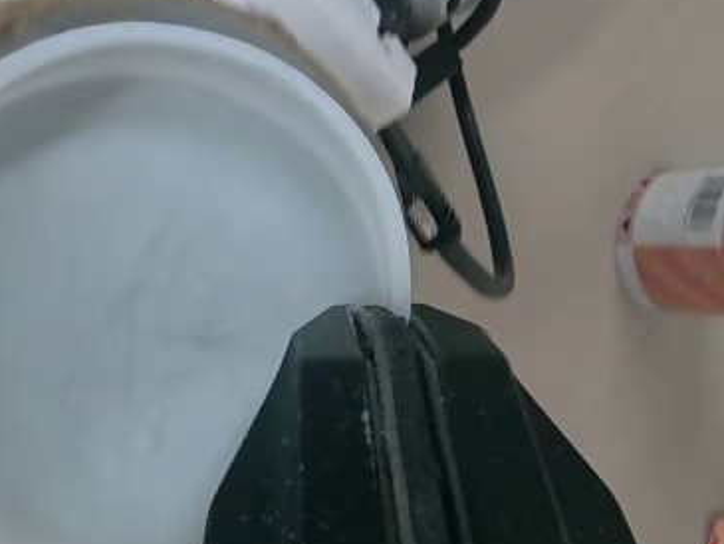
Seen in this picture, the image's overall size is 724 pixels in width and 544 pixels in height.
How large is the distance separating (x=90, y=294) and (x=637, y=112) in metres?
0.296

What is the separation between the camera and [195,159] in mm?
98

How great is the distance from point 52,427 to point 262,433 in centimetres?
4.2

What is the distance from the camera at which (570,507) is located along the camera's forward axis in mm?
63

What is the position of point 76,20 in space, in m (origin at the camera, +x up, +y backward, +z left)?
(0.027, -0.082, 0.031)

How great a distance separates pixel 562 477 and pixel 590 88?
286mm

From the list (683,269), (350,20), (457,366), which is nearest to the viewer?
(457,366)

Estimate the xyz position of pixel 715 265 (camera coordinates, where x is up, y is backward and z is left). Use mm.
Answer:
(3, -311, -138)

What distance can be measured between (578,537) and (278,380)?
30 millimetres

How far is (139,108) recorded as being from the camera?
92mm

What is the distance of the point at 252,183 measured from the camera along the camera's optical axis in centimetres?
10.2

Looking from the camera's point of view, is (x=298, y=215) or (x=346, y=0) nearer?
(x=298, y=215)

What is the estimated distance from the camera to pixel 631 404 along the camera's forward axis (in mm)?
350

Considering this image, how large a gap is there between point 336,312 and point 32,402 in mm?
43

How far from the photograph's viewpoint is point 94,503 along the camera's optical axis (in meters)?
0.099

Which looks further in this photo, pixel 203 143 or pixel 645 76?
pixel 645 76

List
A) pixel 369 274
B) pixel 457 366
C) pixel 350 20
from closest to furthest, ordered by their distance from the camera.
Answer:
pixel 457 366, pixel 369 274, pixel 350 20

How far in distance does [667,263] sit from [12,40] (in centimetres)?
29.9

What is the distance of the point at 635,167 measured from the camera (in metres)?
0.344

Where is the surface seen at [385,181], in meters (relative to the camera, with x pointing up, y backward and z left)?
(0.012, -0.104, -0.003)

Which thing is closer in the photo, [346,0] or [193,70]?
[193,70]

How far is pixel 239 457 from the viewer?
68mm

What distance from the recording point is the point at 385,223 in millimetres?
102
